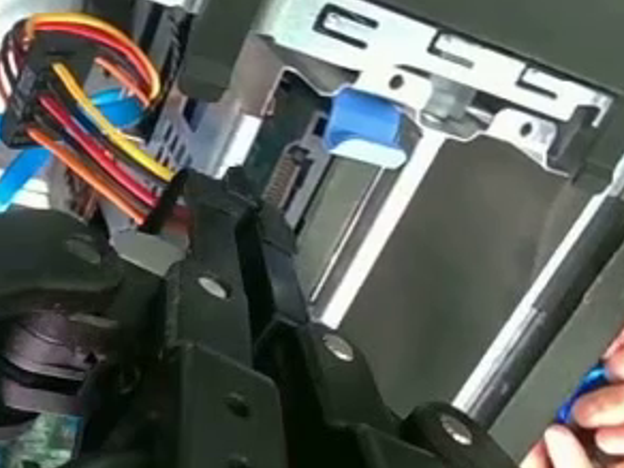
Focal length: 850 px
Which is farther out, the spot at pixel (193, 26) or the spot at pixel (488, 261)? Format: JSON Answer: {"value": "spot at pixel (488, 261)"}
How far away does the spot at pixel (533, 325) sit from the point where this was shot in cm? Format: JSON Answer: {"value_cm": 21.7}
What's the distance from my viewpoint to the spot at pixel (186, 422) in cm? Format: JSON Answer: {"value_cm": 8.2}
